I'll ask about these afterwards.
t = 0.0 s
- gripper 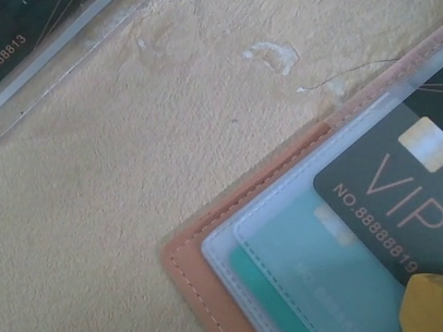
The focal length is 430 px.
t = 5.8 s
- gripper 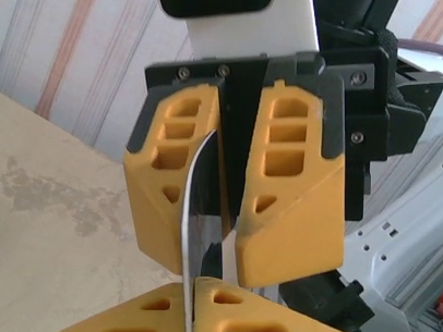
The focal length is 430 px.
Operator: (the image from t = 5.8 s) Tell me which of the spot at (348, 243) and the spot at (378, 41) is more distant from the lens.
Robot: spot at (348, 243)
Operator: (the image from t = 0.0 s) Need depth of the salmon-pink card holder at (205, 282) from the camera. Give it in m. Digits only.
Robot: 0.116
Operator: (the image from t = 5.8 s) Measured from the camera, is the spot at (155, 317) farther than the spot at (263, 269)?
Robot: no
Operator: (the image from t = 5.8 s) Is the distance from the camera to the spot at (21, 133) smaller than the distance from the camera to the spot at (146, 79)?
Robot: no
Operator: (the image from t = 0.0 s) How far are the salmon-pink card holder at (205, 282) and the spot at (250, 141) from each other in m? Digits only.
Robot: 0.040
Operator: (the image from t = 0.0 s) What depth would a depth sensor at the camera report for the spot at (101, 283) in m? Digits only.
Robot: 0.120
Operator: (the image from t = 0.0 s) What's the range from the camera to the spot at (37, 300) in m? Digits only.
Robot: 0.122
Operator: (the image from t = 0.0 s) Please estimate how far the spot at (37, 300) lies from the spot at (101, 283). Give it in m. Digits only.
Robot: 0.021
